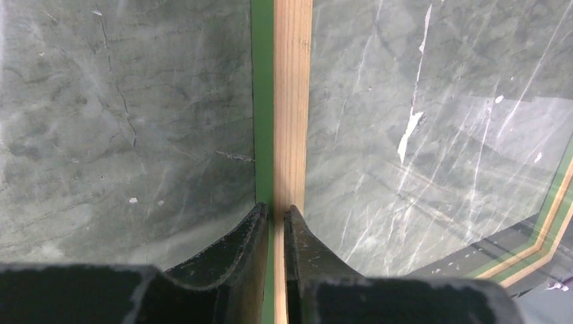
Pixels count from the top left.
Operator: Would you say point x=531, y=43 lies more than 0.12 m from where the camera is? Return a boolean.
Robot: True
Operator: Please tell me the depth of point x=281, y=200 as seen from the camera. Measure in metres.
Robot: About 0.145 m
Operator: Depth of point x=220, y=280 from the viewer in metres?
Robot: About 0.068 m
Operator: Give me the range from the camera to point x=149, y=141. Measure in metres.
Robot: About 0.131 m
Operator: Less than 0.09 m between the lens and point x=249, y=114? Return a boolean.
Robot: False
